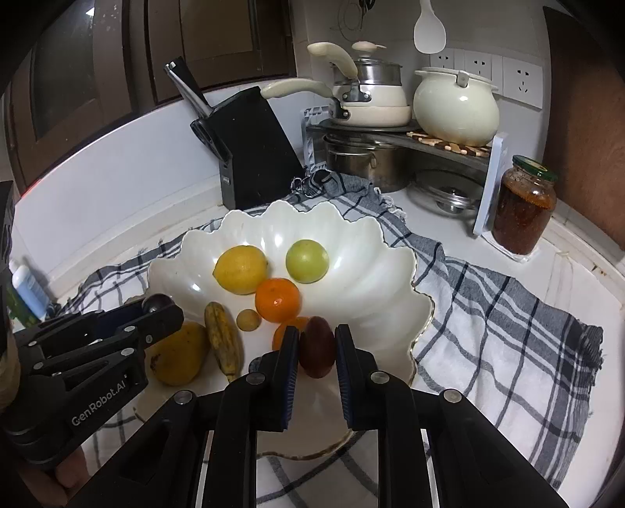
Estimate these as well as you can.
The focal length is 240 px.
What's the depth to the scalloped white bowl at pixel (x=367, y=292)? In centimeters, please. Answer: 24.4 centimetres.
Does the small round fruit at pixel (x=307, y=256) measure less than 10 centimetres from side to side? Answer: Yes.
